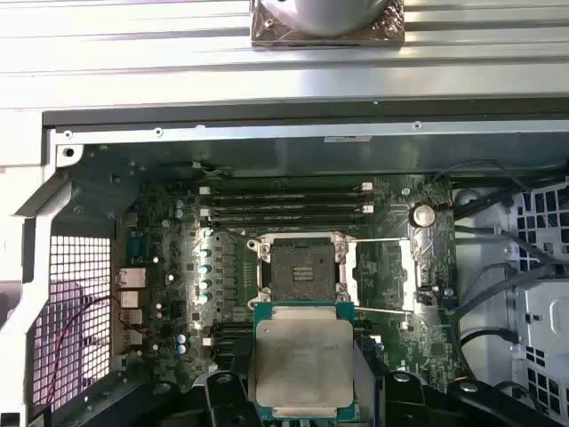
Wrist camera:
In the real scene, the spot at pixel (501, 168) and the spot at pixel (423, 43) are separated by 0.162 metres, point to point.
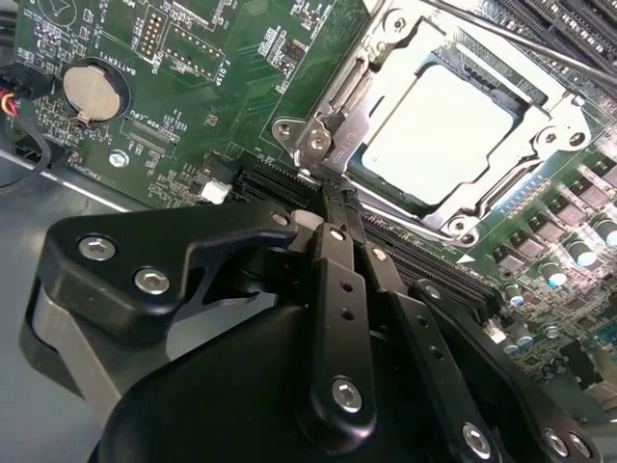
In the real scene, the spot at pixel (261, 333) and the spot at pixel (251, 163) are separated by 0.089 metres, point to point.
